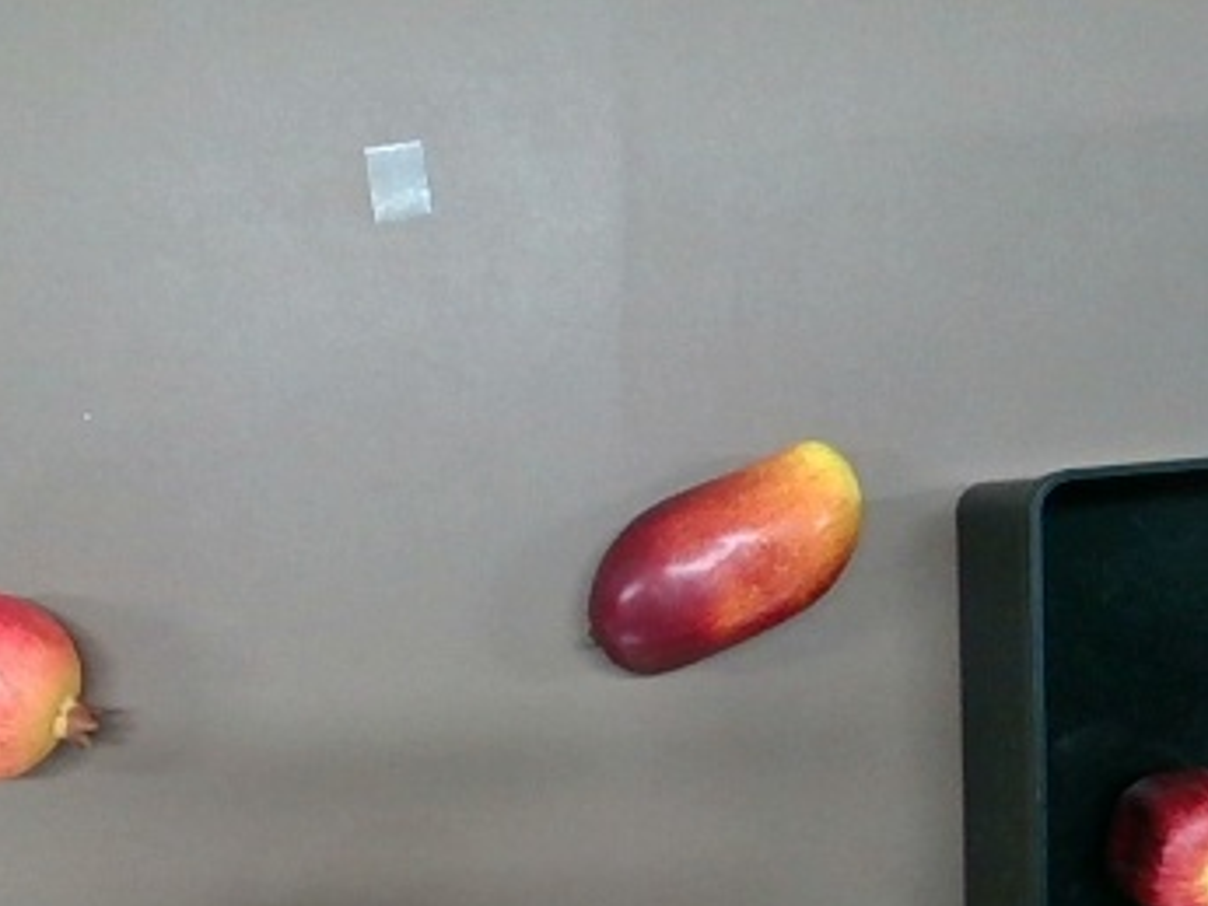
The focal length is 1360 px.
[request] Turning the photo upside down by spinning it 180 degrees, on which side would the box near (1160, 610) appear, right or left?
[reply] left
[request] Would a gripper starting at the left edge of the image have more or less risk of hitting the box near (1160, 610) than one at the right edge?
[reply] less
